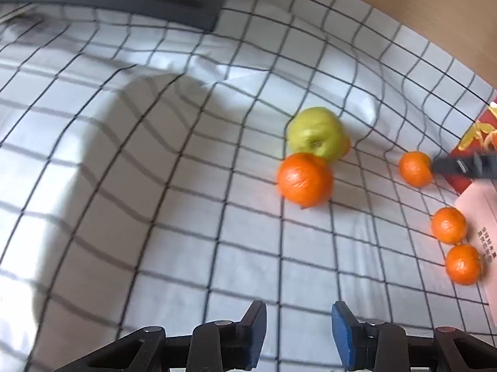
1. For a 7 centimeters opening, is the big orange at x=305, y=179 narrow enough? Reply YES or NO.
YES.
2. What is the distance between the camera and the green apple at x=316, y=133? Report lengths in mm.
281 millimeters from the camera.
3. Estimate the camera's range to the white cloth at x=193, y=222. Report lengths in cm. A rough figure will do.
Roughly 22 centimeters from the viewpoint.
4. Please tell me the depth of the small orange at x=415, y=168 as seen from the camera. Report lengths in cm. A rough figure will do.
The small orange at x=415, y=168 sits about 37 centimeters away.
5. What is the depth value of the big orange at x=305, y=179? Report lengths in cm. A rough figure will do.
The depth is 25 centimeters.
